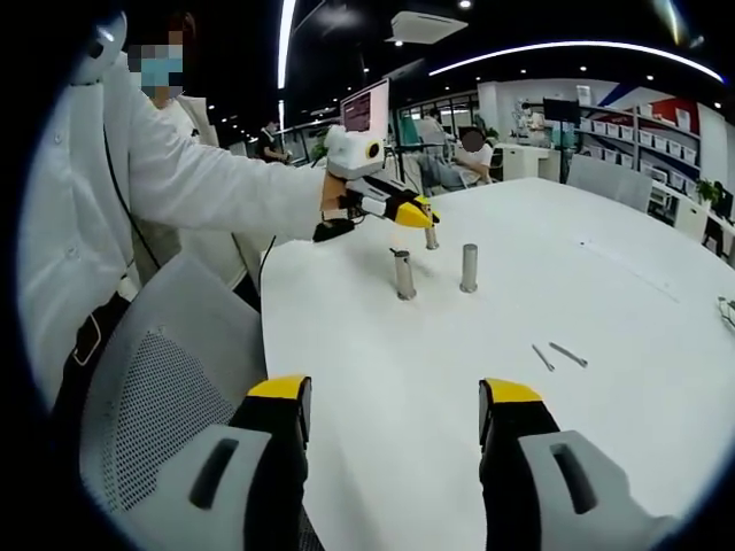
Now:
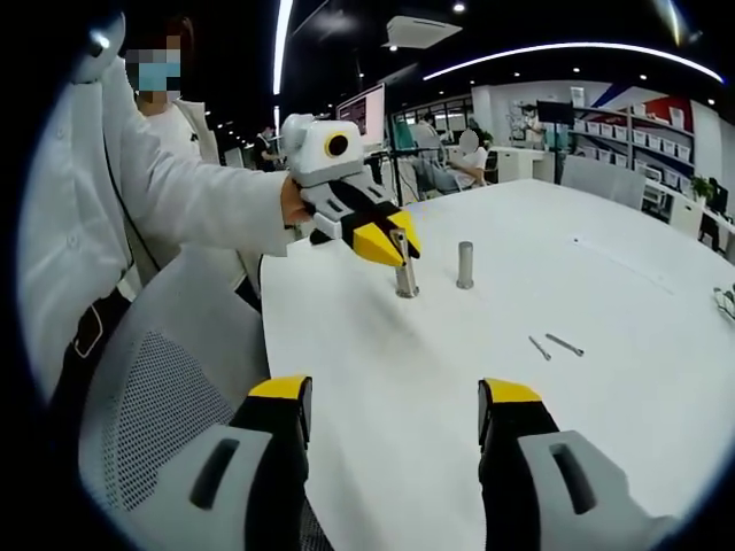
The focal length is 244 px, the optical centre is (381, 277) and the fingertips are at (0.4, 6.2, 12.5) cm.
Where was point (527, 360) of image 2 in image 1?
[529, 368]
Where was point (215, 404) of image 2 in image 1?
[213, 403]
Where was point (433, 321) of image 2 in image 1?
[435, 325]
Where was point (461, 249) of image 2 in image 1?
[465, 252]
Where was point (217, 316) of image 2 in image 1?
[216, 315]
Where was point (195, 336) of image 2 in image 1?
[195, 336]
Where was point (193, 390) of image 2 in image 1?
[193, 389]
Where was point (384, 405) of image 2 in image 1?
[383, 411]
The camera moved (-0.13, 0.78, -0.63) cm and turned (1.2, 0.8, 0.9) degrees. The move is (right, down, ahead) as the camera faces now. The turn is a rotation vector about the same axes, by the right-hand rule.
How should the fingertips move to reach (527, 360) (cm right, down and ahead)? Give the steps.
In image 1: (529, 368)
Lens distortion: too large to triangulate
Estimated depth ≈ 20.6 cm
Right of the camera ≈ 14.8 cm
Down from the camera ≈ 8.4 cm
From the fingertips = (right, down, depth) − fingertips = (14.8, 8.4, 20.6) − (0.4, 6.2, 12.5) = (14.4, 2.2, 8.1) cm
Between the fingers? no
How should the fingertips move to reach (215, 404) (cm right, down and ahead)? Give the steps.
In image 1: (213, 403)
Lens distortion: too large to triangulate
Estimated depth ≈ 18.1 cm
Right of the camera ≈ -17.1 cm
Down from the camera ≈ 13.1 cm
From the fingertips = (right, down, depth) − fingertips = (-17.1, 13.1, 18.1) − (0.4, 6.2, 12.5) = (-17.5, 6.9, 5.6) cm
Between the fingers? no
